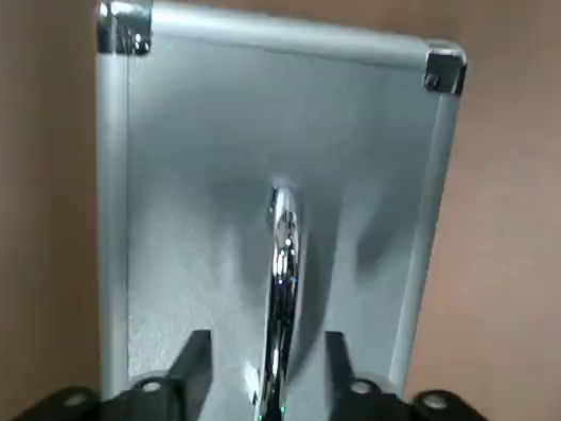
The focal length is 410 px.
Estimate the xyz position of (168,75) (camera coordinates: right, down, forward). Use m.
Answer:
(-0.042, -0.050, 0.154)

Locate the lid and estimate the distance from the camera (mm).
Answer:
[185,170], 164 mm

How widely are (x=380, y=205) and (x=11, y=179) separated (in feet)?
0.92

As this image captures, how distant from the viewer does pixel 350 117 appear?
0.16 m

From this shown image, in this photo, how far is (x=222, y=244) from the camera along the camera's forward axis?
0.17 m

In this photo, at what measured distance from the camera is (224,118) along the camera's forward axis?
0.16m

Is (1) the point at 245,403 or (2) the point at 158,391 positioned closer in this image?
(2) the point at 158,391

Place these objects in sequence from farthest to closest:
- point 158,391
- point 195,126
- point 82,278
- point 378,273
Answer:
1. point 82,278
2. point 378,273
3. point 195,126
4. point 158,391

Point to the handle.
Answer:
(280, 266)

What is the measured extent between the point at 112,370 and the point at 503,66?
0.35 metres

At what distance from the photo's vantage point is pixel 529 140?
35.3cm

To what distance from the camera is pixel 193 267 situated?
0.568ft

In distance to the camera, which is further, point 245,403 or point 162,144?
point 245,403

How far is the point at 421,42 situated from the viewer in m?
0.16

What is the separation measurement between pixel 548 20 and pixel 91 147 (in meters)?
0.38

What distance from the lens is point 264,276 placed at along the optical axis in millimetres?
176

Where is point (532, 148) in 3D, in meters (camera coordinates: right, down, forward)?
(0.223, -0.054, 0.356)

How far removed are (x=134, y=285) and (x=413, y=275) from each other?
0.398ft

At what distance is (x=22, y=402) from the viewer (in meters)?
0.35
